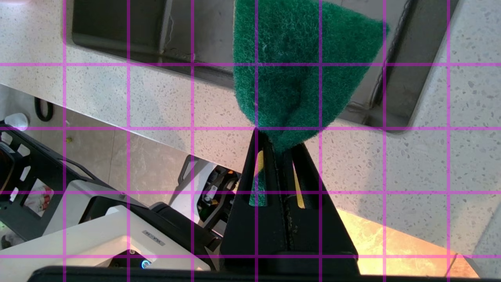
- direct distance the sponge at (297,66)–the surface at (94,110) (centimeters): 40.3
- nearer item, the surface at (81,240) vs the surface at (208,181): surface at (81,240)
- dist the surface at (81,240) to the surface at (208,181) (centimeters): 80.4
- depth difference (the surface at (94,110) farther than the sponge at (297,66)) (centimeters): 30.1
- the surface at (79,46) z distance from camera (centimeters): 40.1
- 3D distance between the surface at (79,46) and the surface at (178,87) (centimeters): 20.1
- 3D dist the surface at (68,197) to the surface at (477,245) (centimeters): 58.4
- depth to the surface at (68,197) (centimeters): 43.3
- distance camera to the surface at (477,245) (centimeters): 26.6
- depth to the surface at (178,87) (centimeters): 34.6
